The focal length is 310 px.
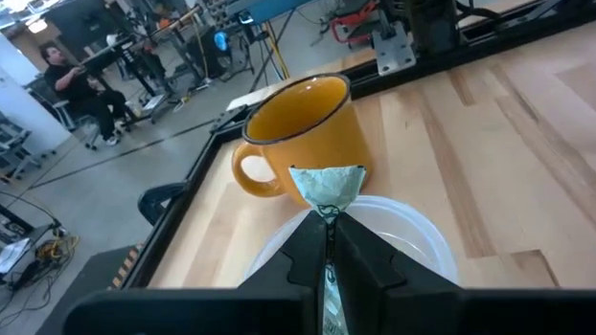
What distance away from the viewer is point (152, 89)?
415.5 cm

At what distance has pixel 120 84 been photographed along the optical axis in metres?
4.190

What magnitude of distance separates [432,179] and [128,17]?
174.35 inches

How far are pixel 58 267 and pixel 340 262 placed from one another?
2.935 meters

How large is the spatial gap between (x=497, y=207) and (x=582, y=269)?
6.2 centimetres

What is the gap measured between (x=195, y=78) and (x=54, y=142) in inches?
95.87

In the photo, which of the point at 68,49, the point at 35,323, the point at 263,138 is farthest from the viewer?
the point at 68,49

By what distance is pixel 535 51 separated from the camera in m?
0.351

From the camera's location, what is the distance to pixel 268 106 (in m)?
0.331

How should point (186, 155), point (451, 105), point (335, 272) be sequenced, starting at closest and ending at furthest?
point (335, 272) → point (451, 105) → point (186, 155)

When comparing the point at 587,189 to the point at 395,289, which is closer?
the point at 395,289

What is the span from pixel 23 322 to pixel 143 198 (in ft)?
7.712

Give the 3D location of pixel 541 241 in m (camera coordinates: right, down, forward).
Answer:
(0.159, 0.048, 0.198)

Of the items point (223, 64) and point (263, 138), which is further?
point (223, 64)

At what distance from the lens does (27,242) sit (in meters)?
2.522

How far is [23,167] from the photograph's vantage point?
4587 mm

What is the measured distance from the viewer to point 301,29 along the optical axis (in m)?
4.158

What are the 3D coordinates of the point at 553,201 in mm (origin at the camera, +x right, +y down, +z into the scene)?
(180, 24, 214)

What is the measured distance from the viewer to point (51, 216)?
2783 millimetres

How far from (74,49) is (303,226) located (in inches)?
183.21

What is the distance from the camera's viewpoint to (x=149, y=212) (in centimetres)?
43.0

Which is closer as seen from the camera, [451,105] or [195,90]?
[451,105]

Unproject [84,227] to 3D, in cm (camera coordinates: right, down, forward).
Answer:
(-182.5, 51.3, 264.1)
